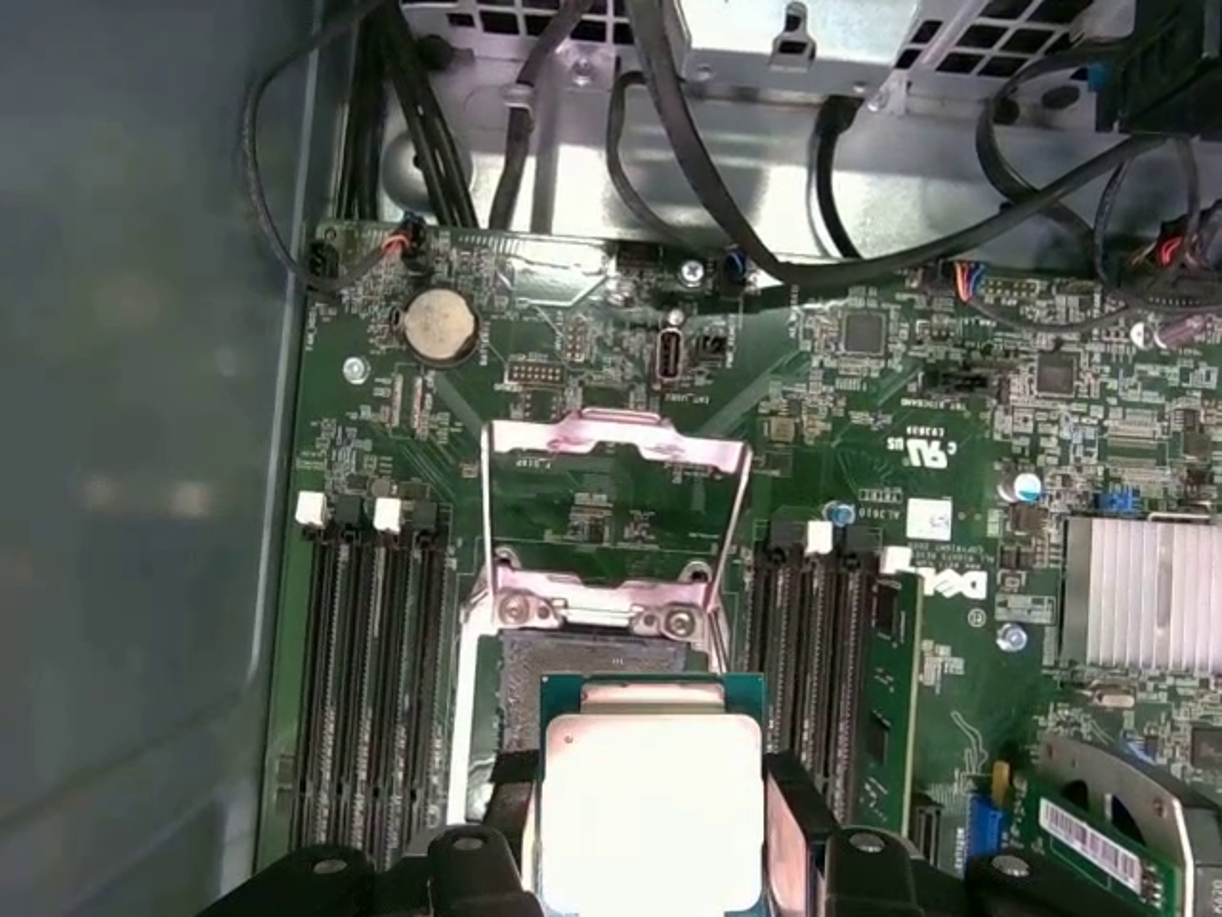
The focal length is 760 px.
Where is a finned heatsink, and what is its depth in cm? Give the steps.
Pixel: (1142, 581)
Edges: (1141, 669), (1147, 522)
Size in the image = √((1147 - 1141)² + (669 - 522)²) = 147 px
True size ≈ 4.1 cm
Depth = focal length × true size / size in the image = 760 × 4.1 / 147 = 21.2 cm
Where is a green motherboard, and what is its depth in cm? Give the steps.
Pixel: (871, 425)
Edges: (285, 545), (1064, 552)
Size in the image = √((1064 - 285)² + (552 - 545)²) = 779 px
True size ≈ 22.5 cm
Depth = focal length × true size / size in the image = 760 × 22.5 / 779 = 22.0 cm
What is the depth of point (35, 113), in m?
0.112
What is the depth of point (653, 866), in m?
0.141
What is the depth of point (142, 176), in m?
0.141
